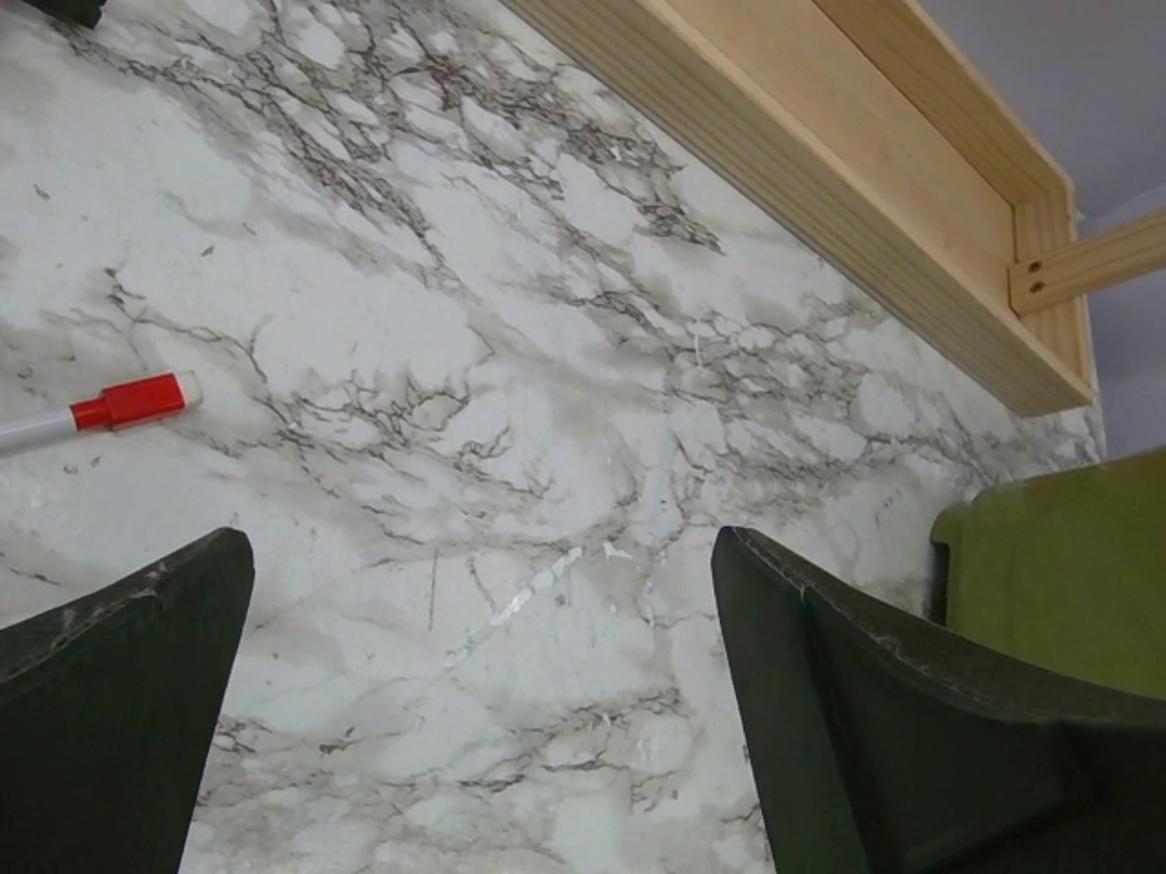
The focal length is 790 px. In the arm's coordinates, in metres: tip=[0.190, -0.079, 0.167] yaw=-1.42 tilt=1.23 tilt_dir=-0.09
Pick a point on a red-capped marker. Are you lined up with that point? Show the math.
Red-capped marker: pixel (150, 399)
Where the gripper would land if it went straight down: (244, 607)
Gap right in the image: about -0.041 m
Gap up in the image: about 0.065 m
Image right, in the arm's axes = (cos(yaw), sin(yaw)) = (cos(-1.42), sin(-1.42)) = (0.150, -0.989)
Image up, in the arm's axes = (-sin(yaw), cos(yaw)) = (0.989, 0.150)
Move = gap right * image right + gap up * image up = -0.041 * (0.150, -0.989) + 0.065 * (0.989, 0.150) = (0.058, 0.050) m
Goal = tip + move = (0.190, -0.079) + (0.058, 0.050) = (0.248, -0.029) m
Length of the move = sqrt(0.058^2 + 0.050^2) = 0.077 m
Lined up (within 0.02 m)? 0.077 >= 0.02, so no
